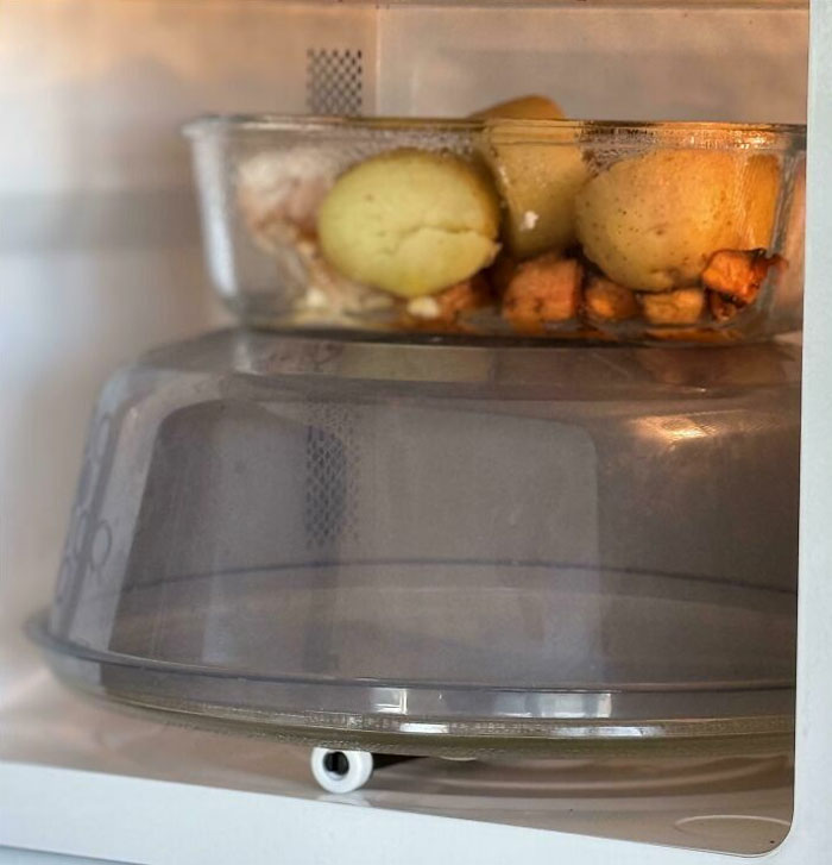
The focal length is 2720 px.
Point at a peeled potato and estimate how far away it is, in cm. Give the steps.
Position in the image: (675, 214)
Edge pixels: (580, 240), (777, 186)
Size in the image = √((777 - 580)² + (240 - 186)²) = 204 px
Actual size ≈ 6.2 cm
Distance = focal length × actual size / size in the image = 2720 × 6.2 / 204 = 82.7 cm
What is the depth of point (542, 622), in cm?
79.5
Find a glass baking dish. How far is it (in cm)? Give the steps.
Position in the image: (504, 225)
Edge pixels: (205, 215), (799, 234)
Size in the image = √((799 - 205)² + (234 - 215)²) = 594 px
Actual size ≈ 18.7 cm
Distance = focal length × actual size / size in the image = 2720 × 18.7 / 594 = 85.6 cm
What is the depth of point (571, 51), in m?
0.847
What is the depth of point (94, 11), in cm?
96.9
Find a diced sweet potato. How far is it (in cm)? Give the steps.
Position in the image: (451, 302)
Edge pixels: (410, 318), (490, 288)
Size in the image = √((490 - 410)² + (318 - 288)²) = 85 px
Actual size ≈ 2.7 cm
Distance = focal length × actual size / size in the image = 2720 × 2.7 / 85 = 86.4 cm
